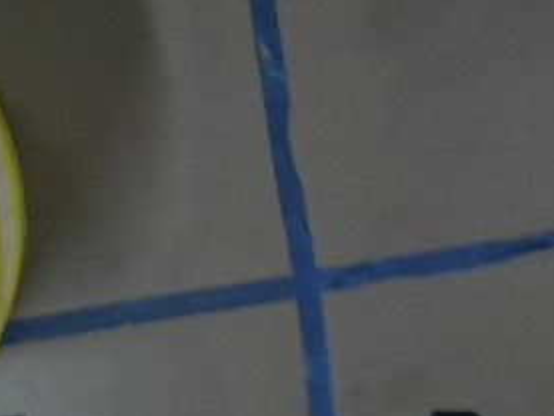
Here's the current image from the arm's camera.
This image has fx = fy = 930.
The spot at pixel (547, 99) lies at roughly 0.362 m from the camera.
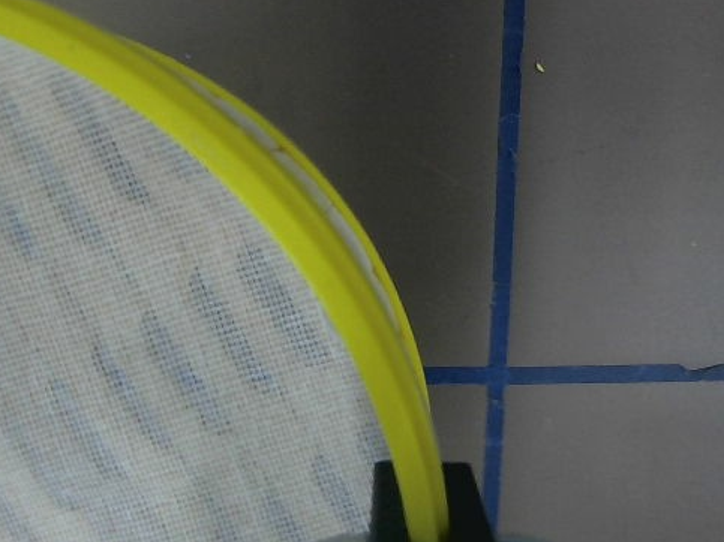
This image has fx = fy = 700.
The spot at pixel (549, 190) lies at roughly 0.351 m from the camera.
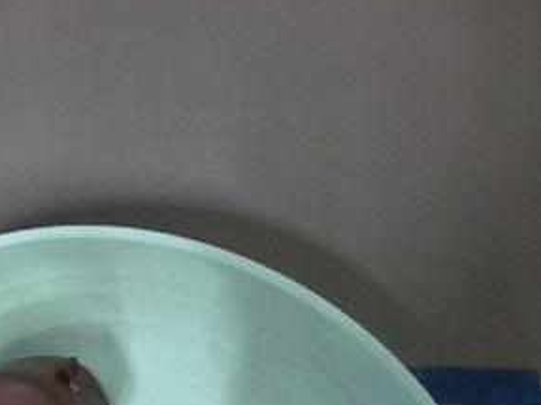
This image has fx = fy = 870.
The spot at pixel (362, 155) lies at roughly 0.220 m from the camera.
